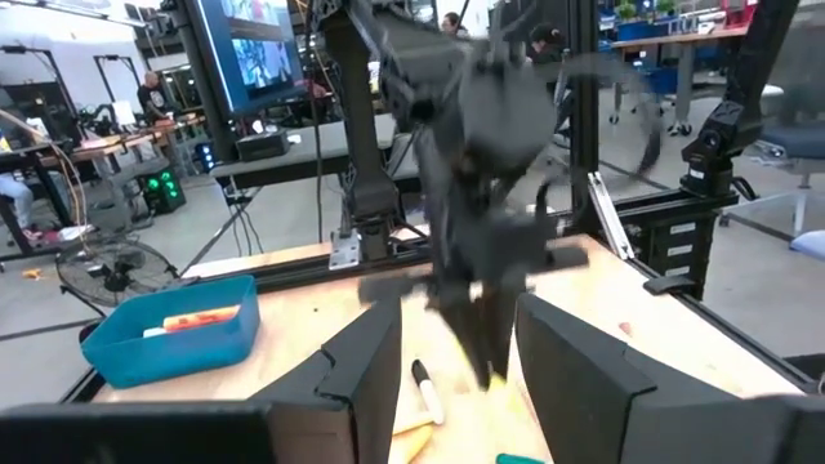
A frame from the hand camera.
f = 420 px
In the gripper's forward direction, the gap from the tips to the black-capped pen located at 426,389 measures 24.4cm.
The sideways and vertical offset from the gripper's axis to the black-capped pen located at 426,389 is 0.1cm to the left and 23.2cm down.
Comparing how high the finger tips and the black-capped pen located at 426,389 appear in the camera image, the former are higher.
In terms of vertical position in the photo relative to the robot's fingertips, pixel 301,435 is further down.
